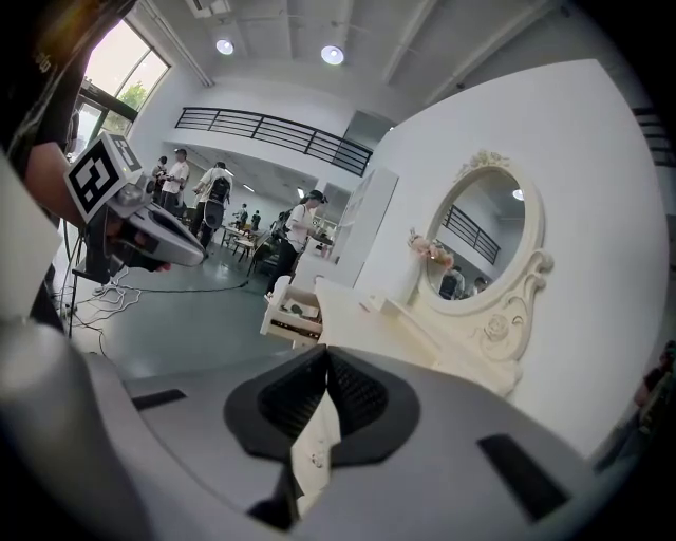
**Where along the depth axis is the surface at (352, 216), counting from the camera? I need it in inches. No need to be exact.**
About 71 in

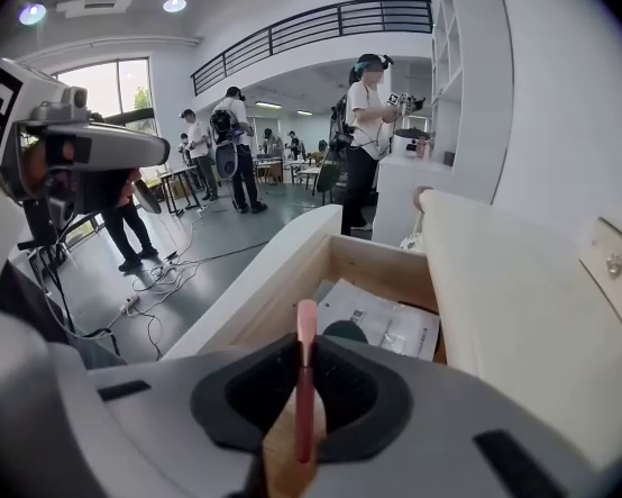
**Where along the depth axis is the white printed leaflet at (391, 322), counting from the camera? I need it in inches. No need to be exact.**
About 8 in

